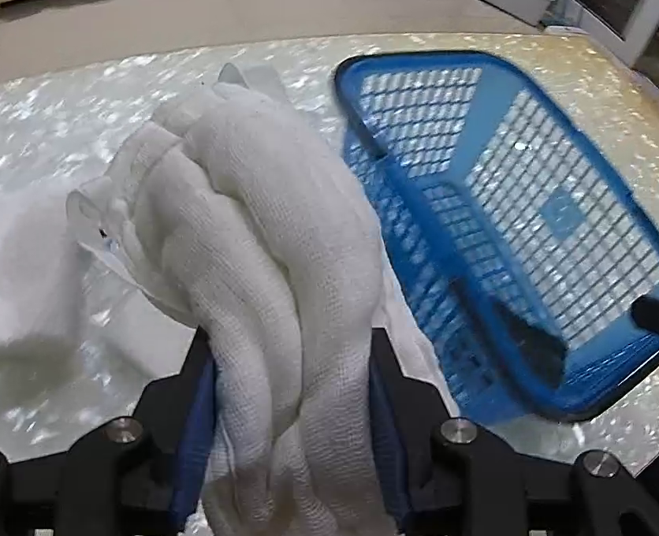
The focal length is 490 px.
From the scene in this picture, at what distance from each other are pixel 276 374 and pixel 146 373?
0.748ft

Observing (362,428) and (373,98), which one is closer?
(362,428)

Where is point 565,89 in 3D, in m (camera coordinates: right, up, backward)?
(0.342, 0.242, -0.596)

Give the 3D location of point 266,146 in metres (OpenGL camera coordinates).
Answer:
(-0.015, 0.029, -0.111)

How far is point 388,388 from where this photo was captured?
93mm

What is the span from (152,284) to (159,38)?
1293 mm

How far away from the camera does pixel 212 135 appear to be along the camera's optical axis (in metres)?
0.114

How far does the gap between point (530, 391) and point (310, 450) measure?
0.137 metres

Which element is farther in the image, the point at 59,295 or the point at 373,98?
the point at 373,98

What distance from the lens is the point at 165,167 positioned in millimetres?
113

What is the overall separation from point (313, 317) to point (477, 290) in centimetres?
14.0

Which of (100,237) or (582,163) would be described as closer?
(100,237)

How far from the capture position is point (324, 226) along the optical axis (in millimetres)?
107

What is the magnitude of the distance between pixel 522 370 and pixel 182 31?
4.306 feet

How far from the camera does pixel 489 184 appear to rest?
0.404 m

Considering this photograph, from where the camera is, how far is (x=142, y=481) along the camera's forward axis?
6.8cm

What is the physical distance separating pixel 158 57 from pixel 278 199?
454 mm

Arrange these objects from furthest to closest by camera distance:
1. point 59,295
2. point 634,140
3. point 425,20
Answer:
point 425,20
point 634,140
point 59,295

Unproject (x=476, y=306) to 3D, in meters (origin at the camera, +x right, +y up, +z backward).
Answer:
(0.068, -0.019, -0.217)

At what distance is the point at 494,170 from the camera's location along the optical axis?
0.395m

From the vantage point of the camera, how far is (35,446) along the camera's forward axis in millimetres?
252

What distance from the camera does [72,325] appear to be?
0.944 feet

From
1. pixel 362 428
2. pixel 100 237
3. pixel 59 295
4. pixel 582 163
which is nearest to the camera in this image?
pixel 362 428
